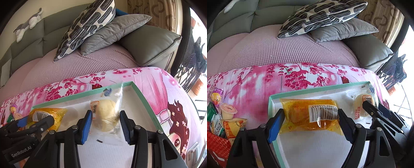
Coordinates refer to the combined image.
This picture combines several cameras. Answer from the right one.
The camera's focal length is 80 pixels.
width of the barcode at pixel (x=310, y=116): 2 cm
